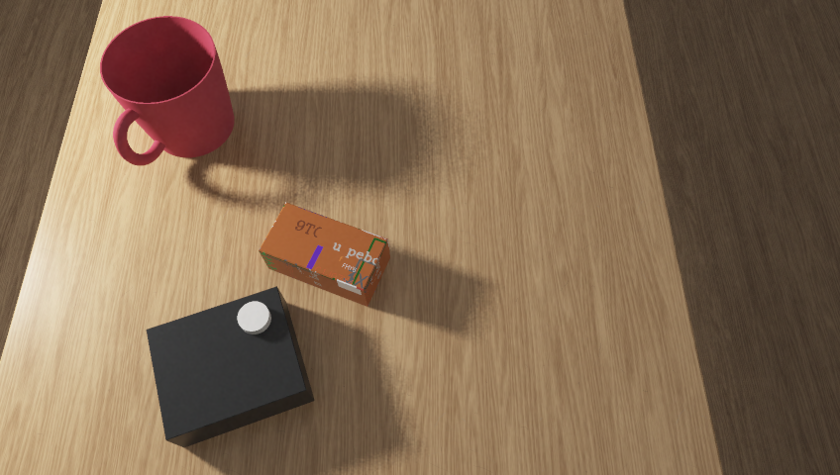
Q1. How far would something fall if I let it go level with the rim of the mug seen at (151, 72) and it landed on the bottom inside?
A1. 8.4 centimeters

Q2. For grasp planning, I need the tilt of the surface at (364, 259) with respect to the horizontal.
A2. 0 degrees

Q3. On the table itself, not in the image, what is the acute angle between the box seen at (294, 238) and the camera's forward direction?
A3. 67 degrees

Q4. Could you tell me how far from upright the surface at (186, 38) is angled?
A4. 4 degrees

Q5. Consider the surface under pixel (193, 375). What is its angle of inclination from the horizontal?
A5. 0 degrees

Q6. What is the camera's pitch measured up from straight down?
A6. 26 degrees

